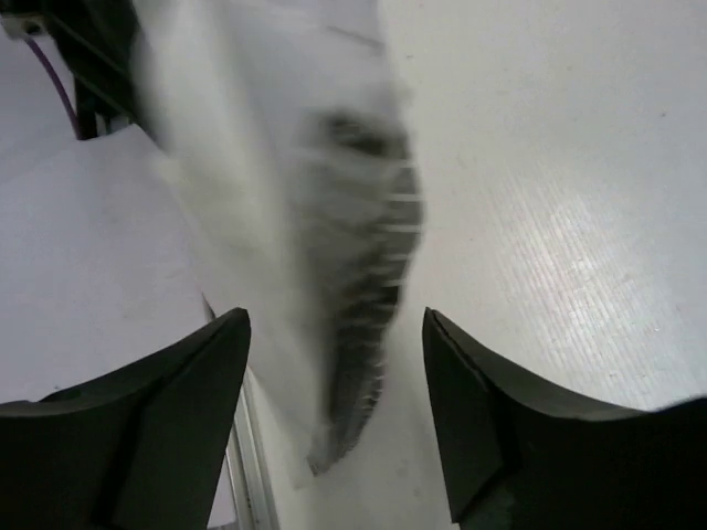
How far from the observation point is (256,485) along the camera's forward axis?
12.80 inches

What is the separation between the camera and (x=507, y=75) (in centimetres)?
32.5

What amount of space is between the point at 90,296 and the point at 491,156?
38.2 centimetres

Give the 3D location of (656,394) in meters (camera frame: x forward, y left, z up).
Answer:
(0.257, -0.182, -0.074)

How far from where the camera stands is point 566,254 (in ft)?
0.94

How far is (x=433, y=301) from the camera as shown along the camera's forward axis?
12.11 inches

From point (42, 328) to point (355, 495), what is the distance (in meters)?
0.35

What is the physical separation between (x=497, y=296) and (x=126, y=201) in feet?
1.16

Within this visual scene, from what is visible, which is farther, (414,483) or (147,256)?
(147,256)

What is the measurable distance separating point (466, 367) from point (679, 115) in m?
0.29

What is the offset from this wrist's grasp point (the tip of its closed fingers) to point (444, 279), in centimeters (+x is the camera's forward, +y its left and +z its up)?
(15.8, -7.1, 1.1)

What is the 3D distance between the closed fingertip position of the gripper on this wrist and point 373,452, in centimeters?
18.9

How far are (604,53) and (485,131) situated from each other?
9.7cm

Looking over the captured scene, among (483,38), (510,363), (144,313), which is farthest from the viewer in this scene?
(144,313)

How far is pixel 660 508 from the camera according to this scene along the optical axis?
0.137ft

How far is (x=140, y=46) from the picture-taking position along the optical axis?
0.538ft

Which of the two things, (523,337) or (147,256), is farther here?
(147,256)

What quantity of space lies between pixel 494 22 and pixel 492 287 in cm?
21.1

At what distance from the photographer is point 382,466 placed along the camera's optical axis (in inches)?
11.73

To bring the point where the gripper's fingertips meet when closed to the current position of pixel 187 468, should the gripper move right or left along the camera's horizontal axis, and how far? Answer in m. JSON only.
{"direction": "left", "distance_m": 0.031}

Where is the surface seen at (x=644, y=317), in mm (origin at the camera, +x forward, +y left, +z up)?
(266, -181, -29)

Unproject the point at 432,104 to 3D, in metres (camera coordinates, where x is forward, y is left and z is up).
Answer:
(0.340, -0.062, 0.132)

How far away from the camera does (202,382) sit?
0.10 m

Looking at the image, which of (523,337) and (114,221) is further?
(114,221)

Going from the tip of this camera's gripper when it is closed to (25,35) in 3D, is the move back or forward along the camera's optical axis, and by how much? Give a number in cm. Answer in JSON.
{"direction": "forward", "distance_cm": 4.4}

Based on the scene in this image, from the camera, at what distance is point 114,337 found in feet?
1.29

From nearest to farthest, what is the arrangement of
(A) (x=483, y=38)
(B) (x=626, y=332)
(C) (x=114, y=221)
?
(B) (x=626, y=332) < (A) (x=483, y=38) < (C) (x=114, y=221)
